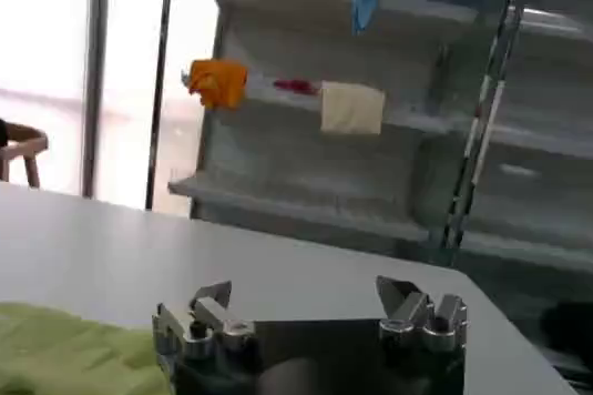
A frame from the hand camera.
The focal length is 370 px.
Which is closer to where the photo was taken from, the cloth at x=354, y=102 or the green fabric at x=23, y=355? The green fabric is the nearer one.
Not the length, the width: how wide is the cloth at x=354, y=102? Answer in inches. Around 7.4 inches across.
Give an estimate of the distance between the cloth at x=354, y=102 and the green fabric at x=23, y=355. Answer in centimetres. Just about 105.8 centimetres.
